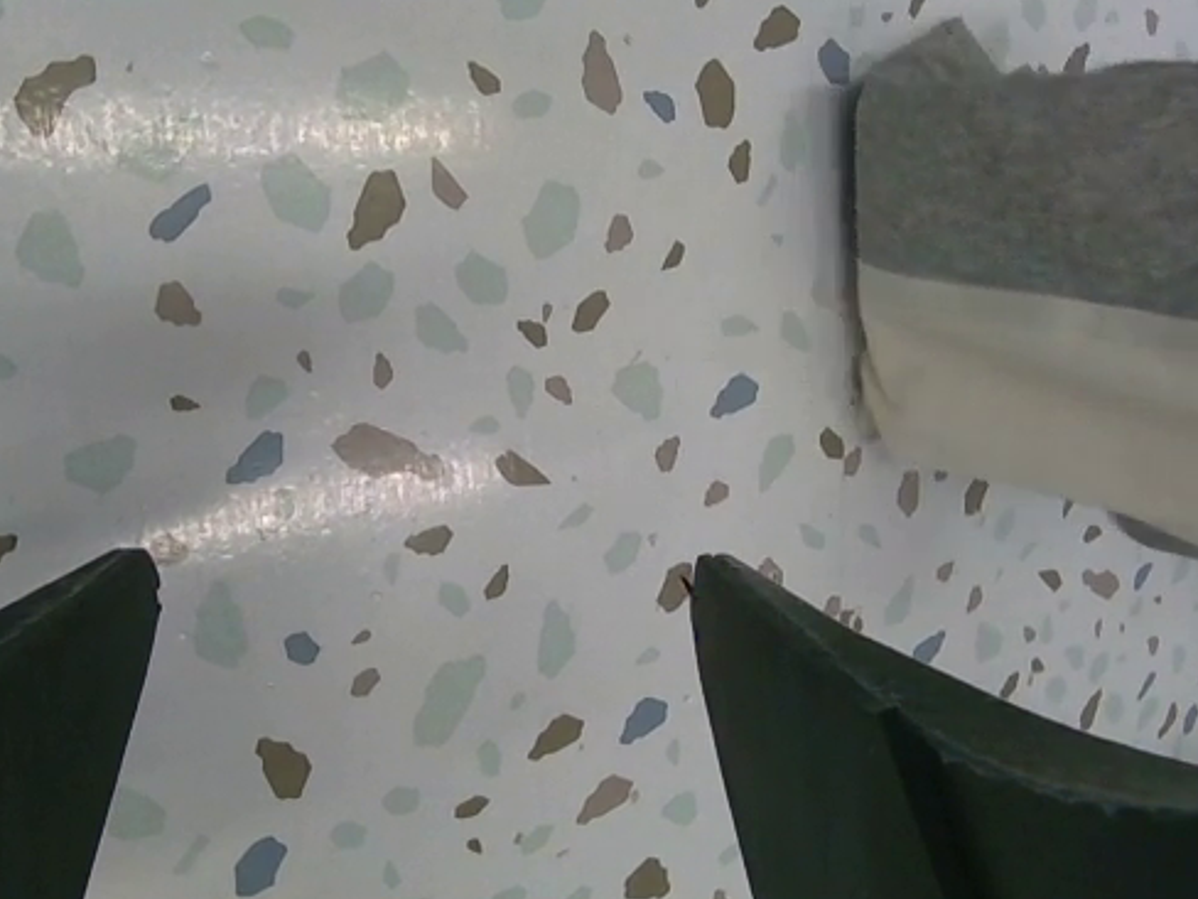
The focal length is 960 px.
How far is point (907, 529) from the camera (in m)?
0.342
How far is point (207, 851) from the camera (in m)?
0.230
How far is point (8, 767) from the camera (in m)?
0.099
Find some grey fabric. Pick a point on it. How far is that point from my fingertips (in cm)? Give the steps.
Where the fingertips would meet: pixel (421, 571), depth ≈ 14.8 cm
Grey fabric: pixel (1074, 185), depth ≈ 24.3 cm
Forward = object depth - fingertip depth = 24.3 - 14.8 = 9.5 cm
Right of the fingertips ≈ 16.2 cm
Down from the fingertips ≈ -8.3 cm
Straight-line distance = sqrt(forward^2 + right^2 + down^2) = sqrt(9.5^2 + 16.2^2 + (-8.3)^2) = 20.5 cm
